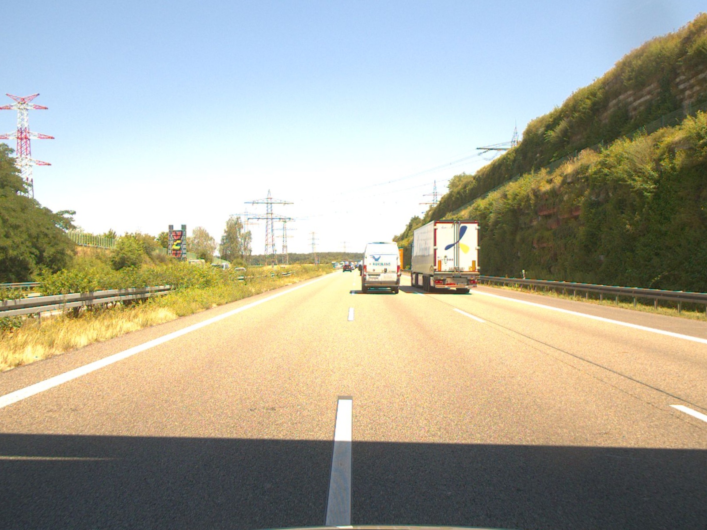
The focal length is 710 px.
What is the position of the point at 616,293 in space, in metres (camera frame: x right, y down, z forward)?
(13.06, 1.37, 35.32)

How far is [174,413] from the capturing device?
734 cm

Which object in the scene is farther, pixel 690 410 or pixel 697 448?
pixel 690 410

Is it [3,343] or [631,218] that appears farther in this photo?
[631,218]

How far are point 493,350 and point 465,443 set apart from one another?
6980mm

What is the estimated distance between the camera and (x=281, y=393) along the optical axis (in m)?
8.44

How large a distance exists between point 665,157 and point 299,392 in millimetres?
30567

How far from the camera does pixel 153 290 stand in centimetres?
2313

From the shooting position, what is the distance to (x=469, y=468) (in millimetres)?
5438

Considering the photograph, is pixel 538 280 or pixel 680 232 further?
pixel 538 280

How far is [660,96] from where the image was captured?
158ft

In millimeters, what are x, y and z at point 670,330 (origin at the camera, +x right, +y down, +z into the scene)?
(7793, 1527, 17535)

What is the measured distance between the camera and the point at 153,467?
17.7ft

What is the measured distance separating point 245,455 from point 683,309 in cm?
2309

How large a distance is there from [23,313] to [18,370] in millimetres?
4015

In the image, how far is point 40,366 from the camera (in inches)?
415

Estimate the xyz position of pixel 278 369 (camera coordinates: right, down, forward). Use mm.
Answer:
(-1085, 1446, 10359)

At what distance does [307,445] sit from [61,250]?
64707 mm

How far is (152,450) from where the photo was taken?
585 centimetres

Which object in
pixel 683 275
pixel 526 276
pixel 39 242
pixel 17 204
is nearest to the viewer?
pixel 683 275

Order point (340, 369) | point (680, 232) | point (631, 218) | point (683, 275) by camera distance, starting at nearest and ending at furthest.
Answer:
point (340, 369) < point (683, 275) < point (680, 232) < point (631, 218)

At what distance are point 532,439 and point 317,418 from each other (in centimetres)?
208

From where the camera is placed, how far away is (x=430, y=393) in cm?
857
